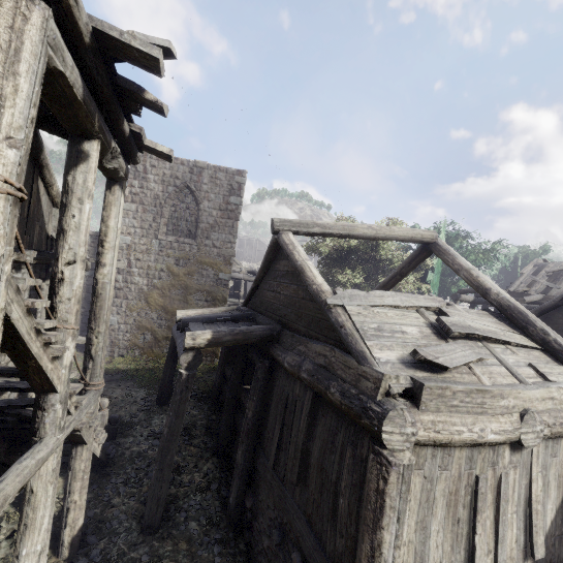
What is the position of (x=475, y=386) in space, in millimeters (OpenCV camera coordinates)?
(2894, 1558, 5010)

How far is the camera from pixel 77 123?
4587 millimetres

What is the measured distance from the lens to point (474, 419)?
4.89m

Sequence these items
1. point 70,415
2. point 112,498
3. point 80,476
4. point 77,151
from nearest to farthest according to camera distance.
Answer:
point 77,151 < point 70,415 < point 80,476 < point 112,498

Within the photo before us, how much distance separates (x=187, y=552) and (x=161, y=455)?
83.4 inches

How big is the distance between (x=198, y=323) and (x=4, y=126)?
765 cm

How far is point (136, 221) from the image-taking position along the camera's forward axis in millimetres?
17069

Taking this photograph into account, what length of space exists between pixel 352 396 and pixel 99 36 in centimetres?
588

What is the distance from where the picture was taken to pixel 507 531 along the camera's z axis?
203 inches

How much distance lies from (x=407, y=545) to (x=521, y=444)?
235 cm

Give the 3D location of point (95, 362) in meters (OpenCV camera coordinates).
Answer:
(-4.09, 1.75, 7.33)

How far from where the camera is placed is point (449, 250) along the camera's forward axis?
9.44m

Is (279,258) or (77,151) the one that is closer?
(77,151)

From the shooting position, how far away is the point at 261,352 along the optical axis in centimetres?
958

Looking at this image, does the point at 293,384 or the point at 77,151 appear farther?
the point at 293,384

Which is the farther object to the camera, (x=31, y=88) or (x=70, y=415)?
(x=70, y=415)

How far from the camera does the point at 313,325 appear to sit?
6924 millimetres

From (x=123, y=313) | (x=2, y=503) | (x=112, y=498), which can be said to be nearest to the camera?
(x=2, y=503)

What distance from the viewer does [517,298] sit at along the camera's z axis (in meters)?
23.9

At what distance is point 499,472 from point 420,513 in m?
1.52

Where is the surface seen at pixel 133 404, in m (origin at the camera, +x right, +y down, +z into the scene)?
(-5.38, 4.43, 12.19)

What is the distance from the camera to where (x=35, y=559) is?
16.5 feet

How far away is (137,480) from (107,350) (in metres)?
9.25
